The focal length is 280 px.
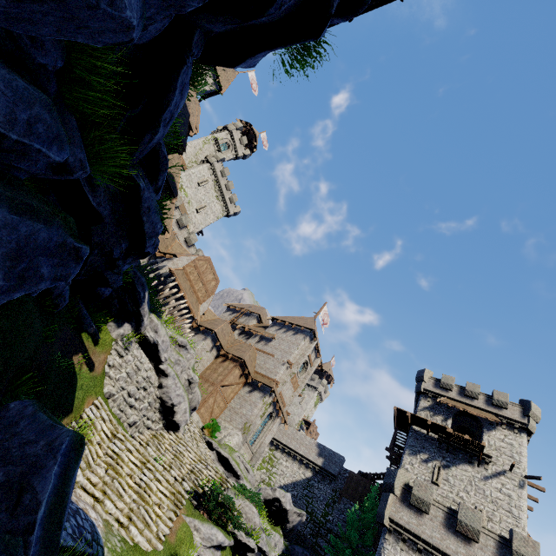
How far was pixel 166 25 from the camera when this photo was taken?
3959mm

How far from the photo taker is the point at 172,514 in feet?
34.2

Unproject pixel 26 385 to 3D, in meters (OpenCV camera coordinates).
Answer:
(-6.71, 2.86, 7.42)

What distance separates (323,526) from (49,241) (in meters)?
41.0

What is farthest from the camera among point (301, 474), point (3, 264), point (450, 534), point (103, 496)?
point (301, 474)

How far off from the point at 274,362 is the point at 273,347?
2344 mm

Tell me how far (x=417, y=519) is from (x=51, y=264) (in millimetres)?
27754

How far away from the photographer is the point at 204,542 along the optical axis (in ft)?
36.5

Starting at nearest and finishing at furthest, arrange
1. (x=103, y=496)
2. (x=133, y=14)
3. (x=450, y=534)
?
(x=133, y=14), (x=103, y=496), (x=450, y=534)

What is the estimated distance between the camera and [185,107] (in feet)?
59.2

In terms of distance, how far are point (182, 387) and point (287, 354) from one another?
17.8 m

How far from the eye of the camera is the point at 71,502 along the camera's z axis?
24.0 feet

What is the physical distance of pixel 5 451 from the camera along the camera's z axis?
4887 mm

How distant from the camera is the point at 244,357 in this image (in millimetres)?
29250

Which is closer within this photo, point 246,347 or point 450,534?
point 450,534

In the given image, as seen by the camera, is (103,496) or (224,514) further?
(224,514)

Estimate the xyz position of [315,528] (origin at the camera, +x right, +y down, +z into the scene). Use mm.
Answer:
(4325, 28681, 31812)

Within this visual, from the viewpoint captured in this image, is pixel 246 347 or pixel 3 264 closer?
pixel 3 264

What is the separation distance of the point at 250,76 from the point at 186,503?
45443mm

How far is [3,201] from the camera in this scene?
336 cm

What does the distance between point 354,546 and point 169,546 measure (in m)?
24.6

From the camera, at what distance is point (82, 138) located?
448cm

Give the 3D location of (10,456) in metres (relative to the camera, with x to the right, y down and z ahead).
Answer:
(-4.61, 3.08, 4.80)
